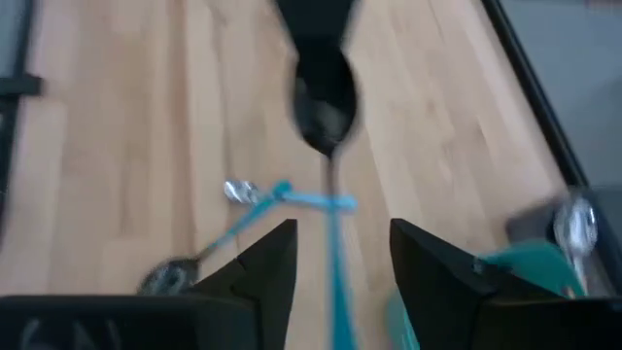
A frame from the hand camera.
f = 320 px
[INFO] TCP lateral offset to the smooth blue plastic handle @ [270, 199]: left: 6 cm
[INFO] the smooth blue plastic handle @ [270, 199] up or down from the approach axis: down
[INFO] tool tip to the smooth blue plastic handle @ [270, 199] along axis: 25 cm
